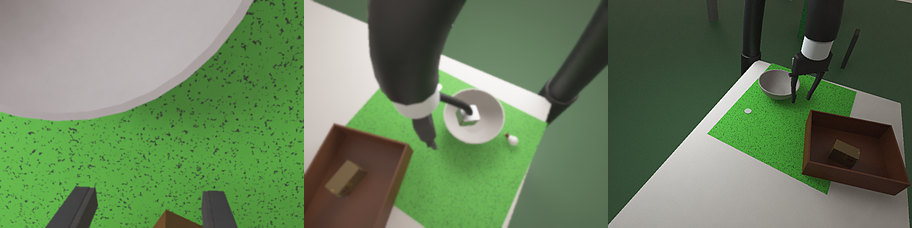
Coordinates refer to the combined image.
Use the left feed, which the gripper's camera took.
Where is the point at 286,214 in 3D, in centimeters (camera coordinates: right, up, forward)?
(9.5, -7.1, 15.9)

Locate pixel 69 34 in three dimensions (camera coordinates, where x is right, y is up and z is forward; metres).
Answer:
(-0.039, 0.038, 0.119)

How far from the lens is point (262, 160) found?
14.6 centimetres

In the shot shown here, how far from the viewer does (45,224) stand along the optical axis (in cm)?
17.8

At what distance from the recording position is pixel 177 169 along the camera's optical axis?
153mm

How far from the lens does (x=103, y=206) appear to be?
168 millimetres

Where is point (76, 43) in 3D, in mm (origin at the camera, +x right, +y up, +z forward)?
(-35, 33, 118)

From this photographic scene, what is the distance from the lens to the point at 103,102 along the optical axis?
90mm

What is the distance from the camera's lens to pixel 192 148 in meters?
0.147

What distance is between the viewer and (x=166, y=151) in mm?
149

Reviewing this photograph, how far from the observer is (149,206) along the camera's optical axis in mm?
166

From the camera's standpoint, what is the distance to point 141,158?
0.153m

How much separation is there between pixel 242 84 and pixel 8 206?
0.576 ft
